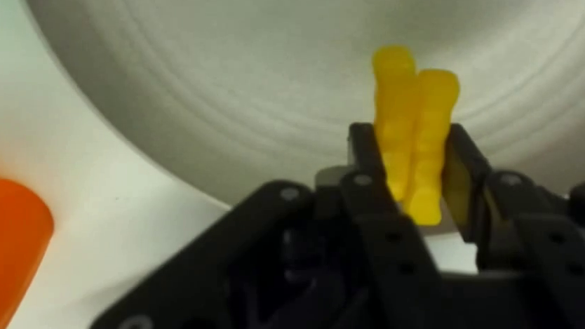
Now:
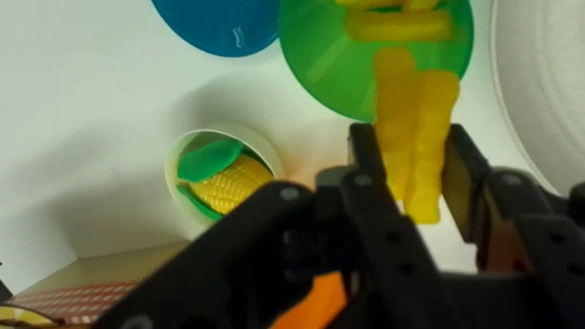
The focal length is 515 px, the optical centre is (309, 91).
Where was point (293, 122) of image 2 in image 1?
out of view
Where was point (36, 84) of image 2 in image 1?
out of view
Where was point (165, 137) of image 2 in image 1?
out of view
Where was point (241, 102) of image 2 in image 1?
out of view
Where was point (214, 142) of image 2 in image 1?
out of view
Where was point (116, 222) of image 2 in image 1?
out of view
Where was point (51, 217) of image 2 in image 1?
out of view
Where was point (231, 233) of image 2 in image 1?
on the gripper
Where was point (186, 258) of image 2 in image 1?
on the gripper
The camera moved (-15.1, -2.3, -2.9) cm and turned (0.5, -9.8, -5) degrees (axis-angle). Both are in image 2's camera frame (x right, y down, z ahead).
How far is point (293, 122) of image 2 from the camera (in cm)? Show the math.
Match in image 1: out of view, so can't triangulate
Depth by eye ≈ 32.1 cm
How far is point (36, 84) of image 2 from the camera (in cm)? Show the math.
Match in image 1: out of view, so can't triangulate
Depth by eye ≈ 37.9 cm
